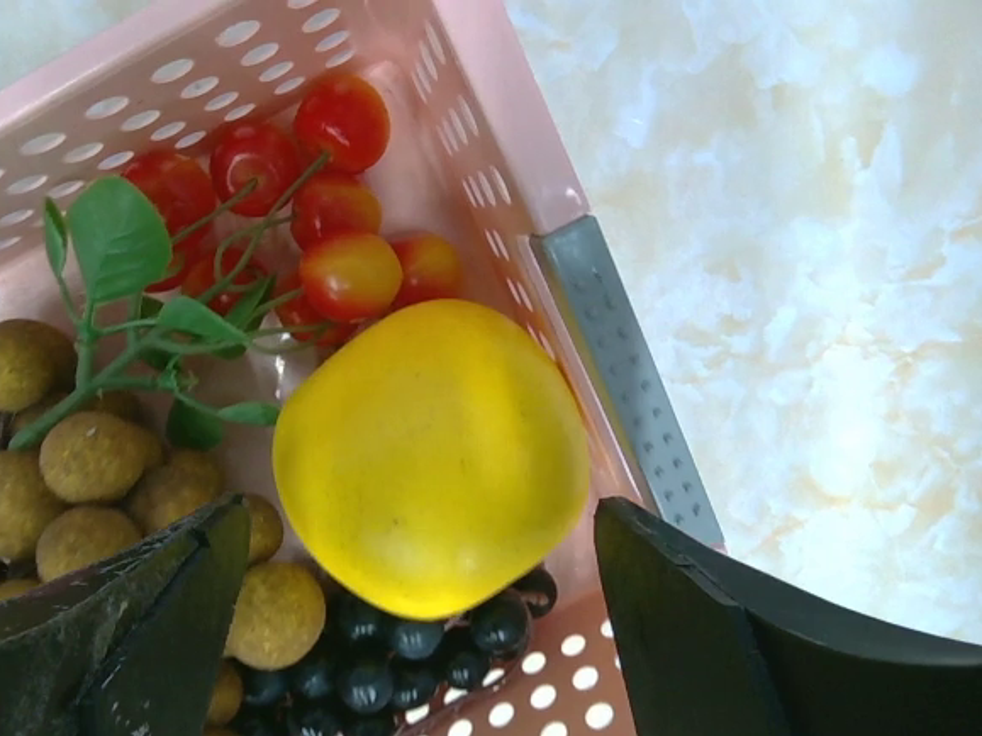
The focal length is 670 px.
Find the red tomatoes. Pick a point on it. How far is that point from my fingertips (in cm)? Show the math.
Where the fingertips would meet: pixel (422, 502), depth: about 14.9 cm
Red tomatoes: pixel (341, 221), depth: about 17.7 cm
Forward = object depth - fingertip depth = 17.7 - 14.9 = 2.8 cm
Right of the fingertips: about -2.2 cm
Down from the fingertips: about -7.1 cm
Distance = sqrt(forward^2 + right^2 + down^2) = sqrt(2.8^2 + (-2.2)^2 + (-7.1)^2) = 7.9 cm
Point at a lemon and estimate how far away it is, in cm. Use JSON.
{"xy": [433, 455], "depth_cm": 14.5}
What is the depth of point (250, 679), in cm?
21.2
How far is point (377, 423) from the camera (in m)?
0.15
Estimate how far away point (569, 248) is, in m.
0.13
